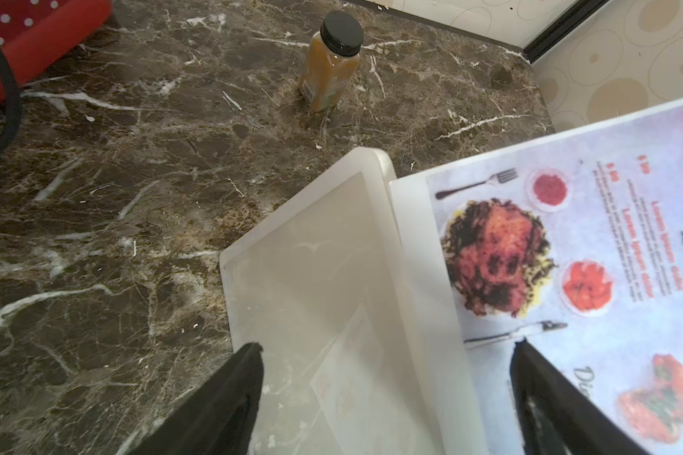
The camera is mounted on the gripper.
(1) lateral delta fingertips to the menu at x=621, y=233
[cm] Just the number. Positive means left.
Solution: -8.1
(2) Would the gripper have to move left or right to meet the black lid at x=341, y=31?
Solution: left
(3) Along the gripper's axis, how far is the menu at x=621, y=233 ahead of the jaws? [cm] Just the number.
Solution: 2.1
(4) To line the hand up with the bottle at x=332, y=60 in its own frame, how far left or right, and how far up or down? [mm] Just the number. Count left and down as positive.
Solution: [54, -68]
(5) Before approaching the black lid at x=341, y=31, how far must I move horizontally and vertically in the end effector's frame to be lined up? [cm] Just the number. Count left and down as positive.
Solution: [4.3, -9.2]
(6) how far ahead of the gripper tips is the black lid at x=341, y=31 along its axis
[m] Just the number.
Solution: 0.264
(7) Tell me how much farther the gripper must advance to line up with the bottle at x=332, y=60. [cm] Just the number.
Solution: 26.4
